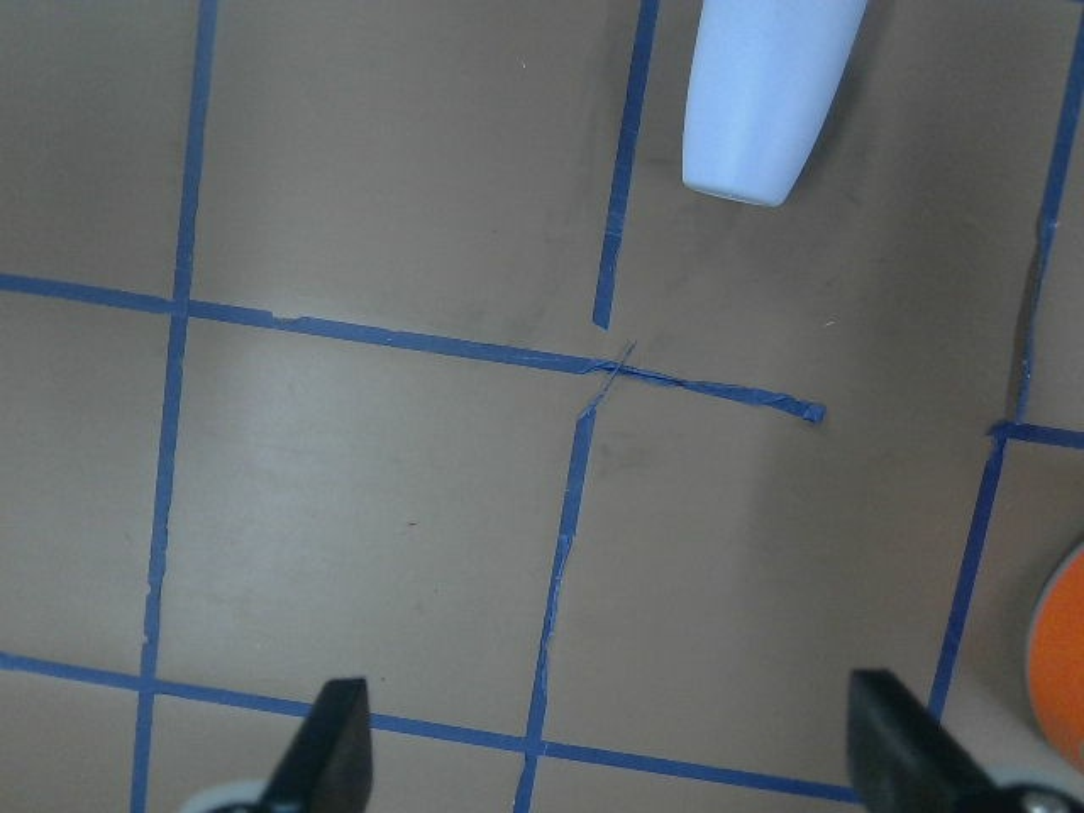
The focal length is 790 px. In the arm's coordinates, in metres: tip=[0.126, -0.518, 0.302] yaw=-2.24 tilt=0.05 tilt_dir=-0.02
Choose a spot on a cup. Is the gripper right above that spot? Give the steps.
Cup: at (761, 92)
Going straight down, the gripper lands at: (584, 468)
Error right in the image ≈ 0.087 m
Error up in the image ≈ 0.190 m
Image right, in the arm's axes = (cos(yaw), sin(yaw)) = (cos(-2.24), sin(-2.24)) = (-0.620, -0.784)
Image up, in the arm's axes = (-sin(yaw), cos(yaw)) = (0.784, -0.620)
Move = error right * image right + error up * image up = 0.087 * (-0.620, -0.784) + 0.190 * (0.784, -0.620) = (0.095, -0.186) m
New position = tip + move = (0.126, -0.518) + (0.095, -0.186) = (0.221, -0.704) m
Length of the move = sqrt(0.095^2 + (-0.186)^2) = 0.209 m
Lined up (within 0.02 m)? 0.209 >= 0.02, so no
